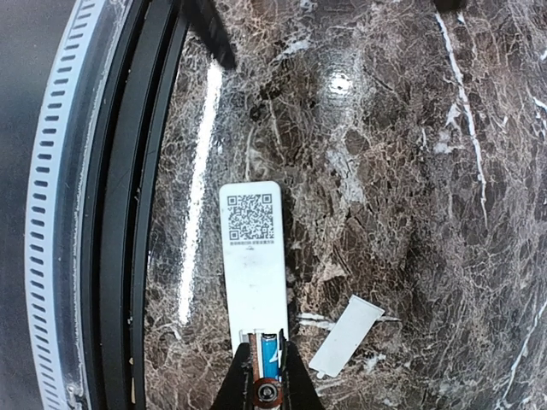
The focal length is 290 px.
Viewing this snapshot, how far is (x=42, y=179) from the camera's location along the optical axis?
7.52 inches

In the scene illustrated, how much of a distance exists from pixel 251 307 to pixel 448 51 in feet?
0.772

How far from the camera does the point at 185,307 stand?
189mm

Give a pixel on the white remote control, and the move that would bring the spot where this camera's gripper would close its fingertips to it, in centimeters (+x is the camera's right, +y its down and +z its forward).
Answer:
(255, 273), offset (-0.6, -1.3, 7.1)

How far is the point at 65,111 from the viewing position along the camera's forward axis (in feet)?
0.620

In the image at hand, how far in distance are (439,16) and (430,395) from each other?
312 mm

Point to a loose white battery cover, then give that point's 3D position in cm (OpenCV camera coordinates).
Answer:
(344, 337), at (5.4, 9.1, 18.2)

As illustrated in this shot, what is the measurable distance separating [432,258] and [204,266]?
15.7cm

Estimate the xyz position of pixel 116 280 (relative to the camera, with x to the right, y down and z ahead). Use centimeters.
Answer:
(-10.9, 5.5, 19.1)

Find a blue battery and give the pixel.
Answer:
[273,352]

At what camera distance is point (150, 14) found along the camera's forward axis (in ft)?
0.616

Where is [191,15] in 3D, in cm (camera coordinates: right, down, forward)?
(-5.6, -14.4, 18.6)

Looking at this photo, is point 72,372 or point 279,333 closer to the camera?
point 279,333

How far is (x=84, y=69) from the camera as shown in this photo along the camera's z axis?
18.8 centimetres

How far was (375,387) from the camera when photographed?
183 millimetres

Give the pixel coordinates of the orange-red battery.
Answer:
(267,394)

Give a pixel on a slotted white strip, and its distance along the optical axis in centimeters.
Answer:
(51, 222), 19.1 centimeters

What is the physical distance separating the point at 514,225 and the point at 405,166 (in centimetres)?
11.4

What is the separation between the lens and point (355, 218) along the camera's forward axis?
0.182 m

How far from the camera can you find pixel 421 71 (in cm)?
17.8

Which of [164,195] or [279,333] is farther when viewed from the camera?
[164,195]
